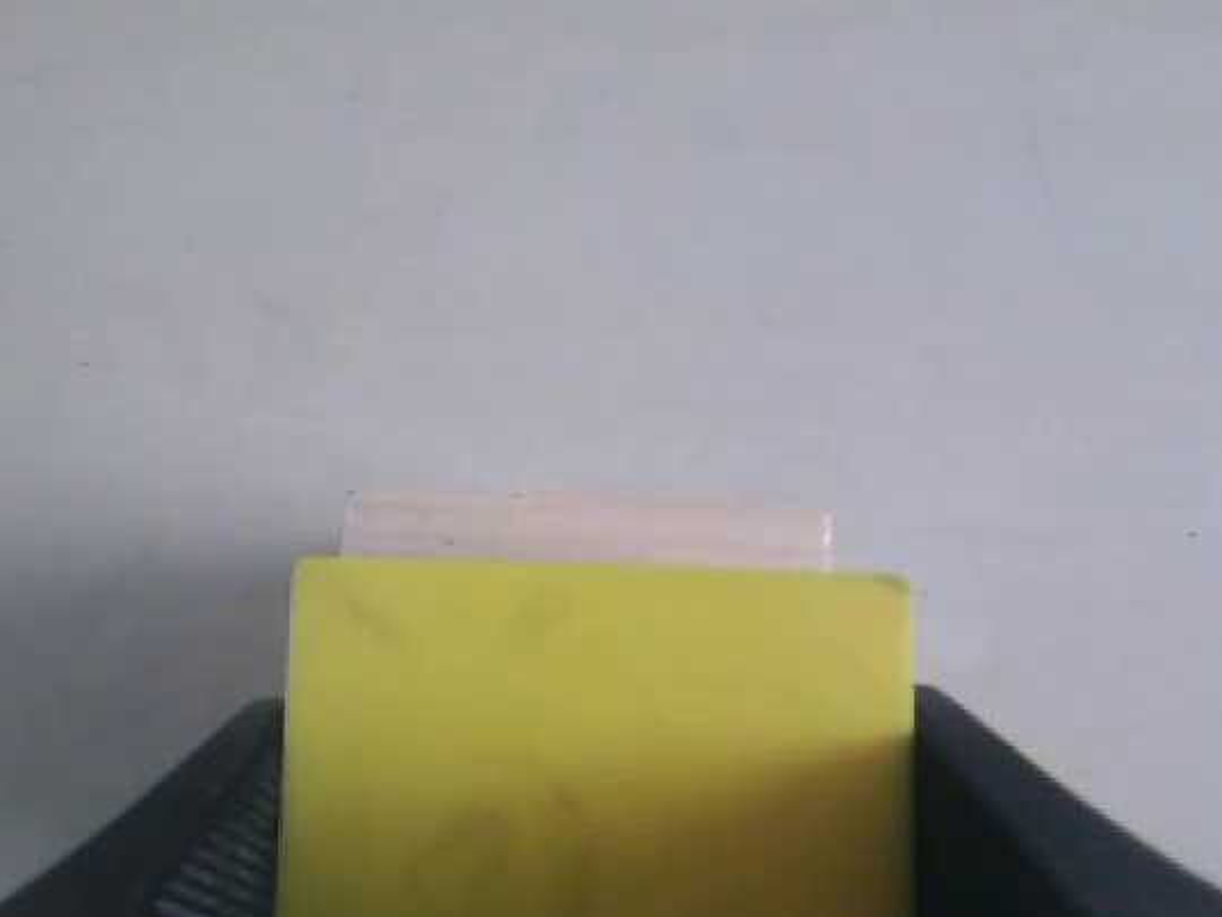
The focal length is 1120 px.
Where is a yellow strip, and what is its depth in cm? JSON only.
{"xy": [598, 799], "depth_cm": 9.7}
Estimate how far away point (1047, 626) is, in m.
0.26
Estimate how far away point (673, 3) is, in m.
0.29
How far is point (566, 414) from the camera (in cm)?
27.1
